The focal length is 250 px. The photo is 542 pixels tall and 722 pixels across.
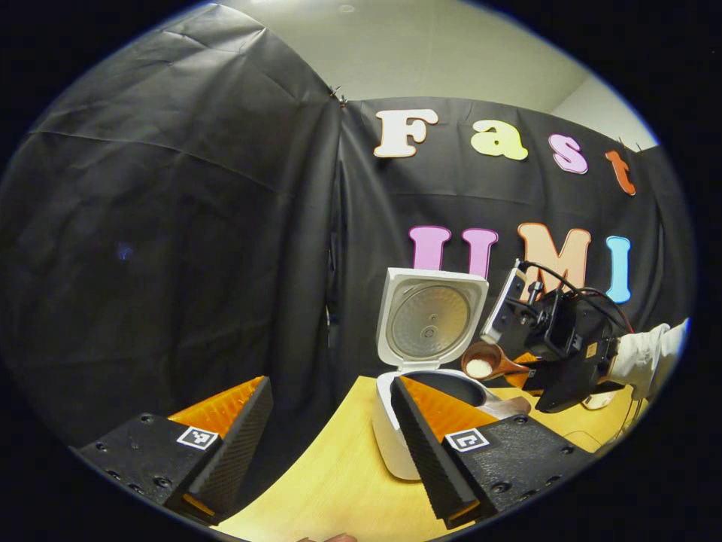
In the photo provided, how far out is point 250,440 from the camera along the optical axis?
82 millimetres

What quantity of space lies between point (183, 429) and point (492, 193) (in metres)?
0.96

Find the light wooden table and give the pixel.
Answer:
[336, 489]

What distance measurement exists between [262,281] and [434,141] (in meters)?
0.87

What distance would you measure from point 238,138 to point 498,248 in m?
0.84

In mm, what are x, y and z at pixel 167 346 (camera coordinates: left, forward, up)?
(312, 280, -141)

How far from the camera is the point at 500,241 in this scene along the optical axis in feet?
2.43

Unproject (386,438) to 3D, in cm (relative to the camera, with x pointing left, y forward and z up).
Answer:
(-5.6, 33.0, -33.6)

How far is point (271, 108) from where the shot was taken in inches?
18.14

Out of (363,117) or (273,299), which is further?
(363,117)

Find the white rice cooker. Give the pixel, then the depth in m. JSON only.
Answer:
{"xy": [390, 444], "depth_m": 0.304}

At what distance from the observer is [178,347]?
0.30 m

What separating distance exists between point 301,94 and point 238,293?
2.453ft

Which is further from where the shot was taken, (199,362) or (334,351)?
(334,351)

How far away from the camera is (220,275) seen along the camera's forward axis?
40.6cm

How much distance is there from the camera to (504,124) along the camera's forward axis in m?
0.69

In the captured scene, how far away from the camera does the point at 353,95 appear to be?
93.4 centimetres

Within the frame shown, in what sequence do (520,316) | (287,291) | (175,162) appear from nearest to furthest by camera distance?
(520,316) → (175,162) → (287,291)

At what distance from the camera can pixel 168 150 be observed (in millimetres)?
236

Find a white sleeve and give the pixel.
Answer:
[648, 354]
